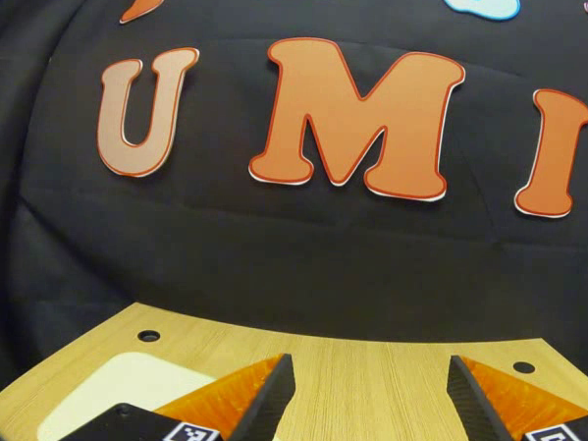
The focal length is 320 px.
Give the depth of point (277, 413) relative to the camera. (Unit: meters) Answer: 0.115 m.
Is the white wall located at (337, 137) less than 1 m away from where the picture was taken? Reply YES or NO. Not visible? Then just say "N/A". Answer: N/A
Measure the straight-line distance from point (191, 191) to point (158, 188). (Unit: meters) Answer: 0.092 m.
